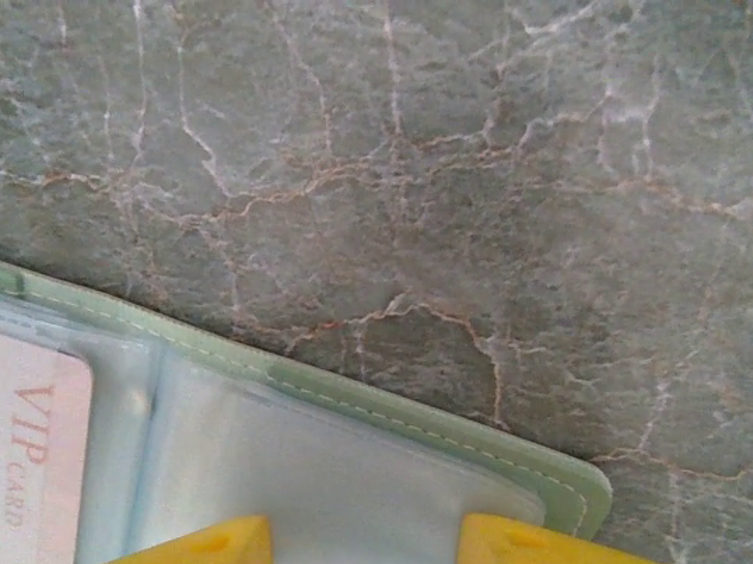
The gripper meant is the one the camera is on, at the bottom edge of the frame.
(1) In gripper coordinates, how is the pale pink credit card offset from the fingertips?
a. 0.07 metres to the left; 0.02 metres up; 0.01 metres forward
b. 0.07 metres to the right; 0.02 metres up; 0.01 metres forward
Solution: a. 0.07 metres to the left; 0.02 metres up; 0.01 metres forward
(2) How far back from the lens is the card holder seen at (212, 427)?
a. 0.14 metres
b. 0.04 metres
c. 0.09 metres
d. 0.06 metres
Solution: c. 0.09 metres
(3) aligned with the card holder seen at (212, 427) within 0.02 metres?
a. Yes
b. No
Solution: b. No
